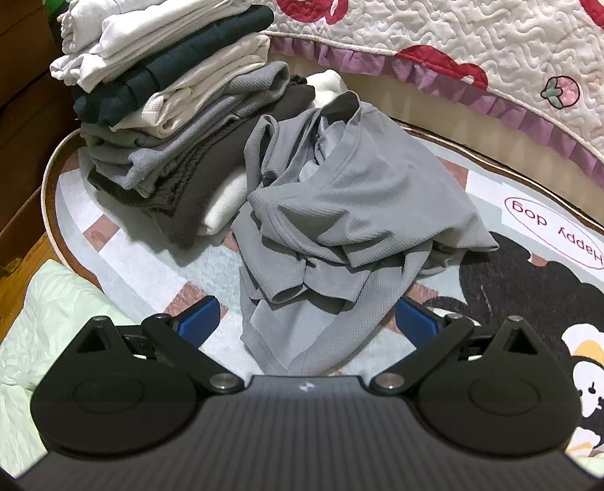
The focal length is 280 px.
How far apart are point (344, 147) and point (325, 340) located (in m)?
0.228

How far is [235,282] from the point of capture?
12.74 inches

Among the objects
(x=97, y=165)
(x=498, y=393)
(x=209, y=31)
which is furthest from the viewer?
(x=97, y=165)

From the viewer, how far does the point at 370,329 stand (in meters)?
0.236

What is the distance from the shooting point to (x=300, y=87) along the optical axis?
1.380 ft

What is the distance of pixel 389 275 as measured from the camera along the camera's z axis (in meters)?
0.266

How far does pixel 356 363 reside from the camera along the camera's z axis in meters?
0.261

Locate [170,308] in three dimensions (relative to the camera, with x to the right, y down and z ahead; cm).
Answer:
(-16.1, 9.1, 30.3)

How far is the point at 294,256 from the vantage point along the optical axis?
0.300m

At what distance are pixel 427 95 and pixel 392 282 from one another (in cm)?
39.4

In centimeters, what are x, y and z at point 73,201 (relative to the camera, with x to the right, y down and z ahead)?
(-43.2, -5.8, 39.0)

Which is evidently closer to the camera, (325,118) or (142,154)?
(142,154)

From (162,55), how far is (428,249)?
35.0cm

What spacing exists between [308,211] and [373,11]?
1.266ft

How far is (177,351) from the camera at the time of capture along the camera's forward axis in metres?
0.071

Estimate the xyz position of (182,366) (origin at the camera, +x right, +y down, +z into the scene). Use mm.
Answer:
(-32, 35, 64)

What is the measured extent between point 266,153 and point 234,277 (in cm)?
15.7

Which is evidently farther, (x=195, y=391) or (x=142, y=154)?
(x=142, y=154)

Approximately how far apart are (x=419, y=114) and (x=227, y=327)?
0.507 m

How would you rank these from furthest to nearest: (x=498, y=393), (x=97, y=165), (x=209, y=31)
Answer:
(x=97, y=165) > (x=209, y=31) > (x=498, y=393)

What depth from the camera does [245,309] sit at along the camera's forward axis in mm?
302

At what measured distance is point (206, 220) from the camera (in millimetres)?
327

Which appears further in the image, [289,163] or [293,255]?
[289,163]
